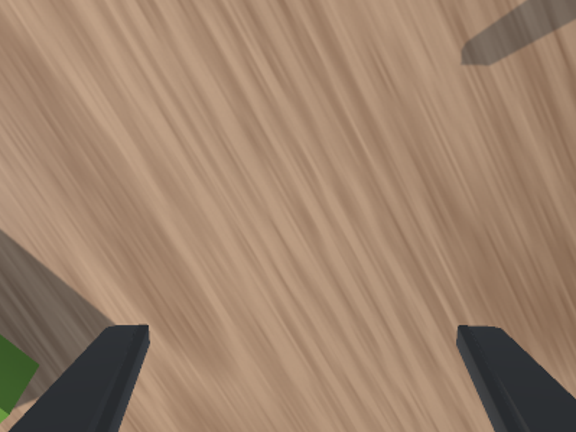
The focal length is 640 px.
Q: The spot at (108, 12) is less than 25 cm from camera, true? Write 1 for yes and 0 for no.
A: 1
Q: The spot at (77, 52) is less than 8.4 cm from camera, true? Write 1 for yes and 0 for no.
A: 0
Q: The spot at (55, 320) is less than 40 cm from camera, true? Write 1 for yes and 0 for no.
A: 1
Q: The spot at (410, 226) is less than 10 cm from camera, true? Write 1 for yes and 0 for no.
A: 0
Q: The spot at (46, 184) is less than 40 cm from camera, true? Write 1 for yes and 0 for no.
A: 1
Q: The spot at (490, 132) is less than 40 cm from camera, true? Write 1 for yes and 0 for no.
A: 1
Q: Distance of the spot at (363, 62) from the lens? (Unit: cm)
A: ~15.1 cm.
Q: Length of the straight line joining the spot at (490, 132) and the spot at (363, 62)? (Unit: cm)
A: ~3.6 cm.
